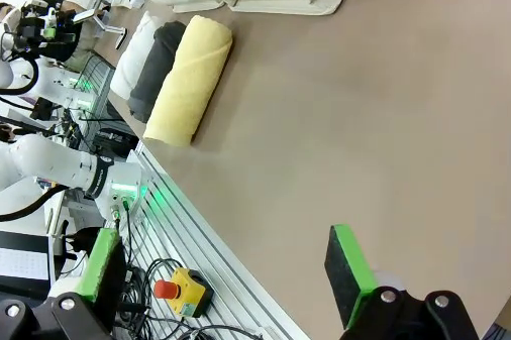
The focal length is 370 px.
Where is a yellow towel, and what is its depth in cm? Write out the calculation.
Position in the image: (189, 79)
Opposite edges: (165, 143), (216, 21)
Span in pixels = √((216 - 165)² + (143 - 21)²) = 132 px
True span ≈ 20.9 cm
Depth = focal length · true span / span in pixels = 370 · 20.9 / 132 = 58.6 cm
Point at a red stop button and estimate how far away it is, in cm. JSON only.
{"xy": [180, 290], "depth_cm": 66.5}
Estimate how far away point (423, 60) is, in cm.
31.0
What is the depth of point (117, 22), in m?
2.30
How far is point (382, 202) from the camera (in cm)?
30.8
